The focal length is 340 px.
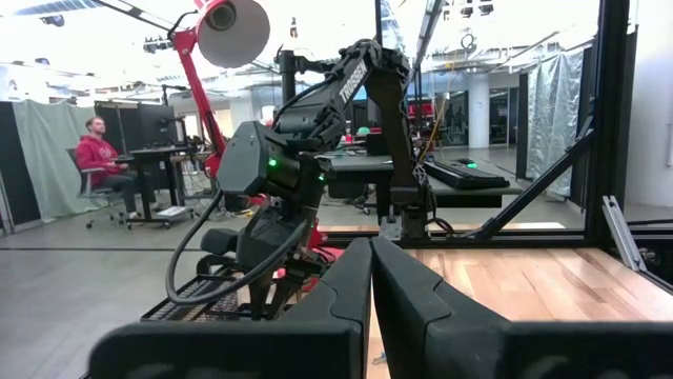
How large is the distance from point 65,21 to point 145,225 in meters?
2.590

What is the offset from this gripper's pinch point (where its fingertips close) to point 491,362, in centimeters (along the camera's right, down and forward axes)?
(0.7, 0.0, -7.1)

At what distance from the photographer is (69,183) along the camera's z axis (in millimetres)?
3792

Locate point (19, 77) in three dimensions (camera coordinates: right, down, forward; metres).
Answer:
(-3.495, -1.258, 3.684)

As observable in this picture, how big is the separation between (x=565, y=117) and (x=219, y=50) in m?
3.853

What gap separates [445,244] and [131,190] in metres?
3.755

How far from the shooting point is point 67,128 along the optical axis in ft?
12.311

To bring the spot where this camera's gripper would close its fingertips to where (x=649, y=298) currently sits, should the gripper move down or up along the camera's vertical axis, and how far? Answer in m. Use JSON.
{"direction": "down", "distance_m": 0.138}

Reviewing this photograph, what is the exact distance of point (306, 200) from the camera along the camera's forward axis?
37.9 cm

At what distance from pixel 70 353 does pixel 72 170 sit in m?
2.992

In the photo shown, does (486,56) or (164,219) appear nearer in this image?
(164,219)

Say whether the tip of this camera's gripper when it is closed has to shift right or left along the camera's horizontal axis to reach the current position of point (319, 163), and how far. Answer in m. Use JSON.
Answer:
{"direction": "left", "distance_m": 0.033}

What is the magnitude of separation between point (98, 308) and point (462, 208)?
207.9 cm

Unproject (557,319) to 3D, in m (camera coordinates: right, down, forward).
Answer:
(0.303, 0.176, 0.468)

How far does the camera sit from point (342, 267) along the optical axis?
3.20 inches

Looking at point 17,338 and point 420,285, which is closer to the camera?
point 420,285

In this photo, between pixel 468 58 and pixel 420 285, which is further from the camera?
pixel 468 58

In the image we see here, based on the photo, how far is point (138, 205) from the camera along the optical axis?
3777 millimetres

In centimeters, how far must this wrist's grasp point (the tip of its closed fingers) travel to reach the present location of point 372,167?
98.2

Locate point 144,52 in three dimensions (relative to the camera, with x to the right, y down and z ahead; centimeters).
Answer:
(-242.6, -174.8, 419.7)

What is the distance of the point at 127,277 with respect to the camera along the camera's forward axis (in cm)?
230.7

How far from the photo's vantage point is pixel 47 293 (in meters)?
2.168

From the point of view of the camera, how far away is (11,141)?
3419mm

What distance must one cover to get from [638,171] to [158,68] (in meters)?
5.437

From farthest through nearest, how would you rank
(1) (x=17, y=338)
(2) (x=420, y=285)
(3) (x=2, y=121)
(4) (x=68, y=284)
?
(3) (x=2, y=121) → (4) (x=68, y=284) → (1) (x=17, y=338) → (2) (x=420, y=285)

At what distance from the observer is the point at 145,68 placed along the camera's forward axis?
4.308 meters

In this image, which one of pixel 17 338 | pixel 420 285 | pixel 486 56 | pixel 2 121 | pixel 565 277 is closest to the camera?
pixel 420 285
